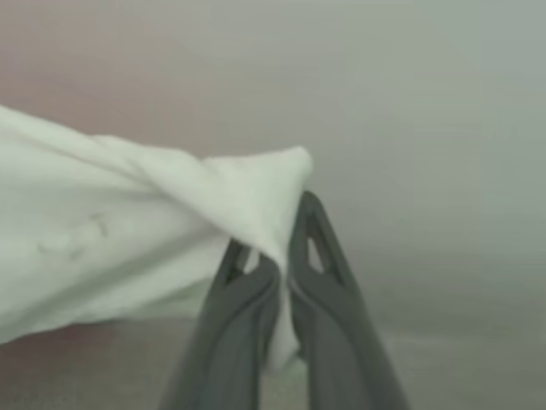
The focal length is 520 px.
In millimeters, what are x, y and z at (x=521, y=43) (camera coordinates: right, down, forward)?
(144, -94, 292)

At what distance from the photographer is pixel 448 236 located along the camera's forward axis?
1.339 feet

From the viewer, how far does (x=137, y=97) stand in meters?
0.33

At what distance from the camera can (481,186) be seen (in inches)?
14.58

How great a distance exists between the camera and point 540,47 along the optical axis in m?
0.29

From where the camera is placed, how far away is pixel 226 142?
35.3 centimetres

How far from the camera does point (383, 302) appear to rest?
1.533 feet

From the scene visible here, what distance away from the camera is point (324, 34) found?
0.966 ft

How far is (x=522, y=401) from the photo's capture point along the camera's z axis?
0.27 meters

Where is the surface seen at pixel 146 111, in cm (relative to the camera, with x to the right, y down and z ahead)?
(-8.4, -6.2, 33.8)

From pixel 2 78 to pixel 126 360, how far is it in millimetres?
198

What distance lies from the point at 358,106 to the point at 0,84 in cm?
23.2

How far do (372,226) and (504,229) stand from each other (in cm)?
10.3

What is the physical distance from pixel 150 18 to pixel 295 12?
84mm

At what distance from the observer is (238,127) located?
34.4 centimetres

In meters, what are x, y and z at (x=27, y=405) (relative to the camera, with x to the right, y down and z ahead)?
(-0.113, 0.092, 0.241)

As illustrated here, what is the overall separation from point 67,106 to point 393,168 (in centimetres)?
22.7

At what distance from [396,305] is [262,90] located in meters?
0.25
